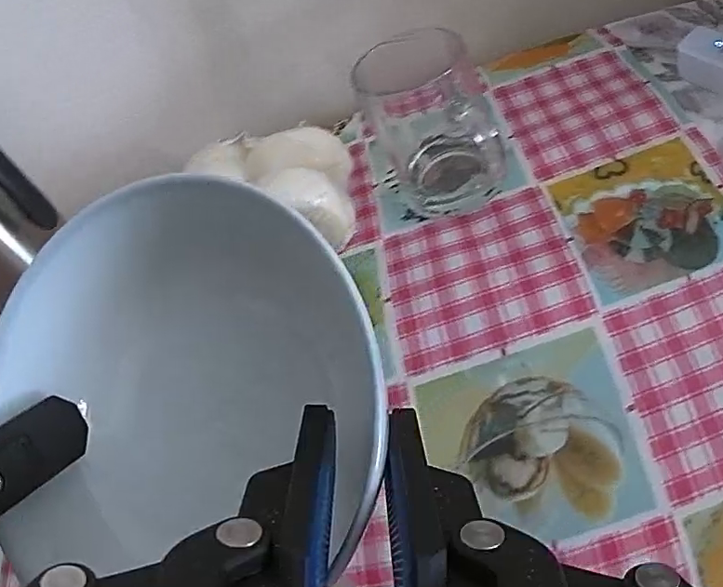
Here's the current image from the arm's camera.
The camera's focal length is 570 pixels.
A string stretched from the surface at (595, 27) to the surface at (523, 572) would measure 60.0 cm.
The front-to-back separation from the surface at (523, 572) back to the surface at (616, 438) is 20.7 cm.
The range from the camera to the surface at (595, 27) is 52.3 cm.
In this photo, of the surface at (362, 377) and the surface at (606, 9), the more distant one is the surface at (606, 9).
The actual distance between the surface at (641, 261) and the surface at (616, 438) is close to 11.5 cm.
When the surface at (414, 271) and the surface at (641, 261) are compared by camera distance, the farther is the surface at (414, 271).
